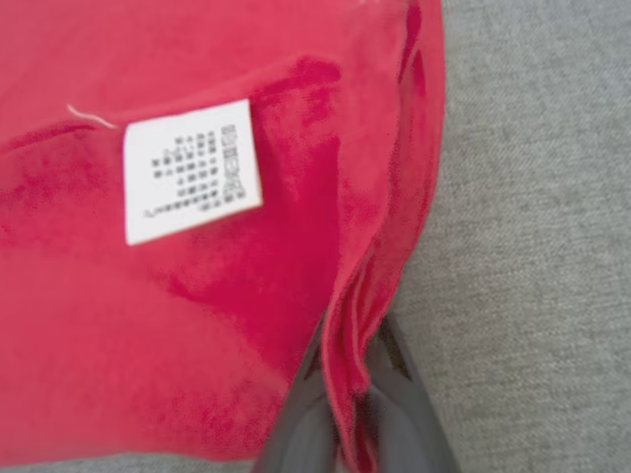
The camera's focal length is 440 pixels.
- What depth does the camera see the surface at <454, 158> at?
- 0.108 meters
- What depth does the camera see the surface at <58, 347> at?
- 0.116 meters
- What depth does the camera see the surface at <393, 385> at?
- 0.074 meters
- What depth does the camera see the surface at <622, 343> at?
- 0.083 meters
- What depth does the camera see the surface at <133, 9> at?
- 0.150 meters
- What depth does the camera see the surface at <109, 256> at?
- 0.123 meters
